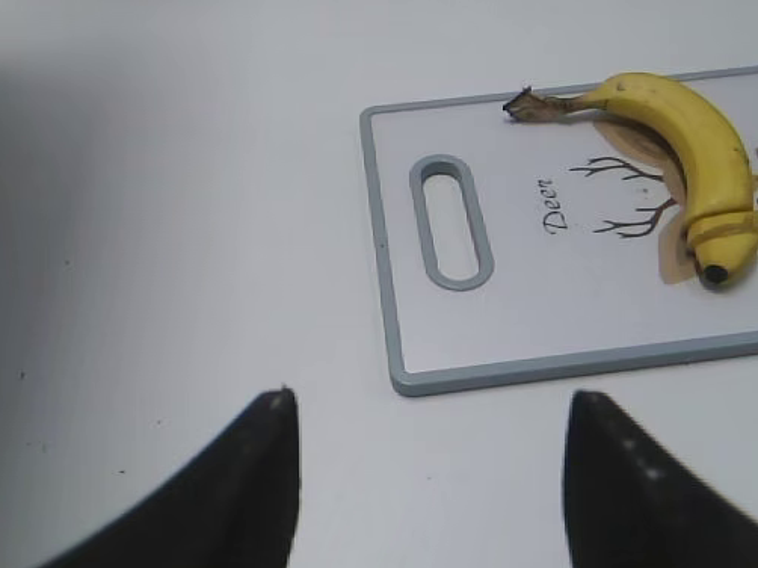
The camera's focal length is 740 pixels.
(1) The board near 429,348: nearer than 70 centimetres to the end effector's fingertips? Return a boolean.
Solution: True
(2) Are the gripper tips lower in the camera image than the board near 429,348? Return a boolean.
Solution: True
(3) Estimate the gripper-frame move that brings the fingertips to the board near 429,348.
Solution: Right by 0.2 centimetres, down by 11.5 centimetres, forward by 25.0 centimetres
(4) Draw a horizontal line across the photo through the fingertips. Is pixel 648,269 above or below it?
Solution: Above
